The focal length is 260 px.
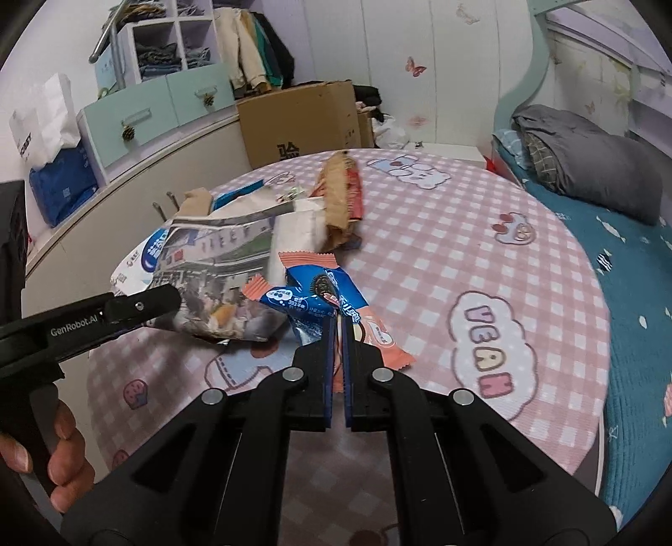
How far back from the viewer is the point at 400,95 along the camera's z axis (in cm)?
132.0

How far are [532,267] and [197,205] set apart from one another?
366mm

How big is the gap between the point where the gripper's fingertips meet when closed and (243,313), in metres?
0.064

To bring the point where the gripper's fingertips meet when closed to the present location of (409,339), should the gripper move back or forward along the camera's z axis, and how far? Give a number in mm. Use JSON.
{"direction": "forward", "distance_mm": 26}

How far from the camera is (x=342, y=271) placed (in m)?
0.152

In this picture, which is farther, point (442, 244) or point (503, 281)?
point (442, 244)

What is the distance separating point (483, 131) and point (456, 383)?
167.8 cm

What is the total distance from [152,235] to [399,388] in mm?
317

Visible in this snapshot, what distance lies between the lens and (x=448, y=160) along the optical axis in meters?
0.375

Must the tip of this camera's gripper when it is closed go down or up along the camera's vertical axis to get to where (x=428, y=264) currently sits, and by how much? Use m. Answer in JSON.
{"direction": "up", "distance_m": 0.031}

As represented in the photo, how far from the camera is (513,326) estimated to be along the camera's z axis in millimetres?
144

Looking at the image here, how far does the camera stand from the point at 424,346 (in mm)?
149

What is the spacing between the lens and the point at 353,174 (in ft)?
0.734

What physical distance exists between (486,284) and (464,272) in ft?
0.072

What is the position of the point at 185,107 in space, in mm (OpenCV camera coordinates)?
(-630, -622, 793)

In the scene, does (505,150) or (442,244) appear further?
(505,150)

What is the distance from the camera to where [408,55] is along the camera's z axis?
1132 millimetres

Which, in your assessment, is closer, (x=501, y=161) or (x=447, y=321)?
(x=447, y=321)

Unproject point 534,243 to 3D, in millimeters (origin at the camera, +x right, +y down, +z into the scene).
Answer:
(192, -14, 201)

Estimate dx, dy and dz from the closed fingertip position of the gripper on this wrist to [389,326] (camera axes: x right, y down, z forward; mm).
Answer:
(33, 9, 36)

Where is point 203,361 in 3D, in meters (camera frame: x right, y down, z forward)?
(-0.098, 0.075, 0.158)

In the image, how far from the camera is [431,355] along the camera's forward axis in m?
0.144

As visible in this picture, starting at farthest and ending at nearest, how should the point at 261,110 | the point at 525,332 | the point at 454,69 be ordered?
1. the point at 454,69
2. the point at 261,110
3. the point at 525,332

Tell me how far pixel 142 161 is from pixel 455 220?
1001mm

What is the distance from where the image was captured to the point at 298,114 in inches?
35.57

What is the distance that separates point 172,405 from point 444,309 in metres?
0.203

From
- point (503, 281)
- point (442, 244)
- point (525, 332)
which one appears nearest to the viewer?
point (525, 332)
